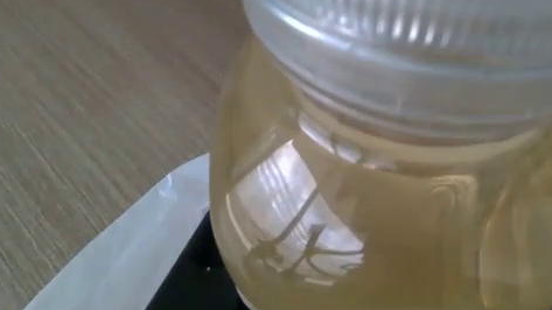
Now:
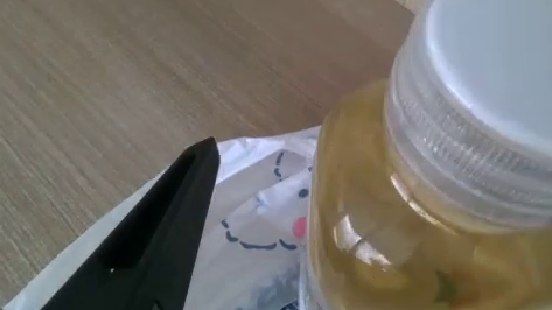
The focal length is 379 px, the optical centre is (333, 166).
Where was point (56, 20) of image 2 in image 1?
[88, 24]
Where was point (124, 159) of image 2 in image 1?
[159, 171]
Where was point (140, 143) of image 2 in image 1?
[176, 155]
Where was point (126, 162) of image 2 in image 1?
[162, 175]
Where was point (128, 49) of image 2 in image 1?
[161, 54]
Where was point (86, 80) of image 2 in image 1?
[119, 88]
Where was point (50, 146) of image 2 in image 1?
[84, 157]
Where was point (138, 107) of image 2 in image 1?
[172, 116]
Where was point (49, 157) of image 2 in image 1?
[83, 169]
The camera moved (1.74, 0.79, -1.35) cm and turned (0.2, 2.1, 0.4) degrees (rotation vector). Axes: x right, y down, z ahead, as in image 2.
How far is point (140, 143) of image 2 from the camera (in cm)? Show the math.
In image 1: (176, 155)
Lens distortion: small
With the camera's turn undone = (176, 155) rotated by (-0.2, -2.1, -0.4) degrees = (159, 157)
Disparity in x = 159 - 140 = 19 px
Pixels from centre = 159 - 333 = -174 px
Depth = (focal length * move right - pixels from centre * move ahead) / disparity = (379 * 1.74 - (-174) * (-1.35)) / 19 = (659.46 - 234.9) / 19 = 424.56 / 19 = 22.3 cm
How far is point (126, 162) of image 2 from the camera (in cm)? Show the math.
In image 1: (162, 175)
Lens distortion: small
With the camera's turn undone = (162, 175) rotated by (-0.2, -2.1, -0.4) degrees = (145, 178)
Disparity in x = 145 - 126 = 19 px
Pixels from centre = 145 - 333 = -188 px
Depth = (focal length * move right - pixels from centre * move ahead) / disparity = (379 * 1.74 - (-188) * (-1.35)) / 19 = (659.46 - 253.8) / 19 = 405.66 / 19 = 21.4 cm
